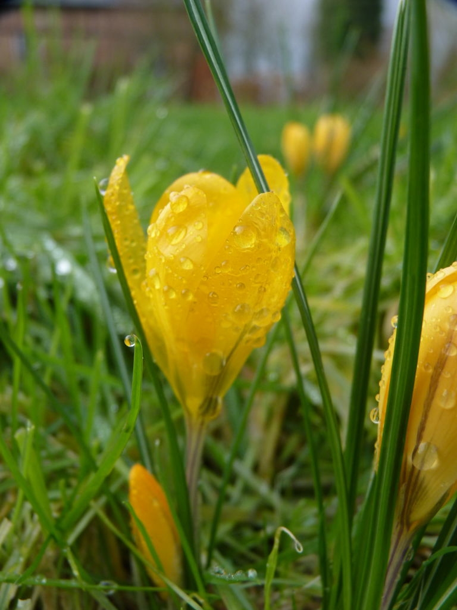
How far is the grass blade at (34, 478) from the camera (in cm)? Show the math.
Endpoints: (28, 421), (49, 522)
True size ≈ 2.3 cm
Apparent size = √((49 - 28)² + (522 - 421)²) = 103 px
Focal length ≈ 650 px
Distance = focal length · true size / apparent size = 650 · 2.3 / 103 = 14.5 cm
